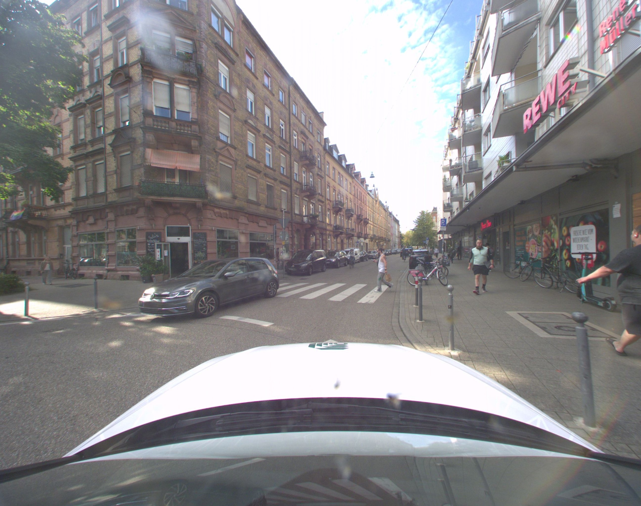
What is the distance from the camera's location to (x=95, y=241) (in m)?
15.3

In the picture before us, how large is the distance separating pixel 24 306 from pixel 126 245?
7.53 meters

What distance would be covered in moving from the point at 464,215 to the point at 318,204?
1834cm

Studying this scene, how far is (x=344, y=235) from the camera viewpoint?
41.2 m

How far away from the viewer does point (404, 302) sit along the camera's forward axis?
7.06m

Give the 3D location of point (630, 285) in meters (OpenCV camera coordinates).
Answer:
(3.59, 0.40, 2.82)

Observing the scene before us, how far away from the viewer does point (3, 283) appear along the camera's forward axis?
1079cm

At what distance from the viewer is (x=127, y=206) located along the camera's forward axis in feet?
45.4

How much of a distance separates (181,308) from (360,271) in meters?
13.7

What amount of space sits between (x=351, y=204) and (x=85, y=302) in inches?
1613

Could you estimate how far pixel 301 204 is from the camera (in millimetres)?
26000

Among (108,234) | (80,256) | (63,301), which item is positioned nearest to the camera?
(63,301)

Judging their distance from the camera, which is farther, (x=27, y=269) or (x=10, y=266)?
(x=10, y=266)

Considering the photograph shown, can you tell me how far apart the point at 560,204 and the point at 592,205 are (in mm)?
1672

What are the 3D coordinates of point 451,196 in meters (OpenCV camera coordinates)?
(12.46, -5.39, 23.59)

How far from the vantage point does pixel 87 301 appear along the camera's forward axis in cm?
847

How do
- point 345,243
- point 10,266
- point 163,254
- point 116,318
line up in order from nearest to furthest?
point 116,318, point 163,254, point 10,266, point 345,243

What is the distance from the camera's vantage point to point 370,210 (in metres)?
63.1

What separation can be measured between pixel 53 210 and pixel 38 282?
5816 millimetres

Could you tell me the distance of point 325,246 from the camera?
107ft

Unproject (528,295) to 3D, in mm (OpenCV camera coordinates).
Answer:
(5914, 1273, 6986)

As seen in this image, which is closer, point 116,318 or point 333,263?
point 116,318

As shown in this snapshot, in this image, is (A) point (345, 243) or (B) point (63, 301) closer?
(B) point (63, 301)
